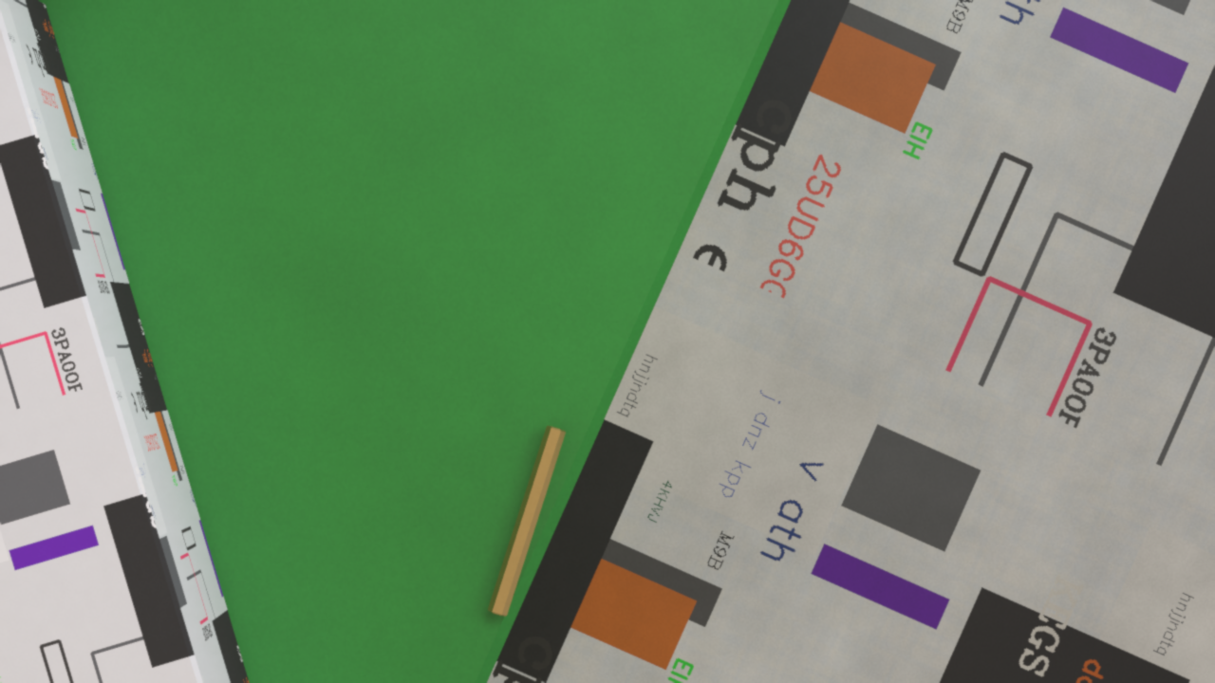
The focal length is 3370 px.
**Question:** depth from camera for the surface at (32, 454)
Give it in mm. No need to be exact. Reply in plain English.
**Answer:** Somewhere near 554 millimeters.

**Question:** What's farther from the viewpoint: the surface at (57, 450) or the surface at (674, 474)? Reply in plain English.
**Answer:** The surface at (674, 474), by depth.

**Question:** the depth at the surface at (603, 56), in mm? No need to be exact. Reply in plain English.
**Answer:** Somewhere near 611 millimeters.

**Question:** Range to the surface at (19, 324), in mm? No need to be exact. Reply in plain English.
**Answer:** About 554 millimeters.

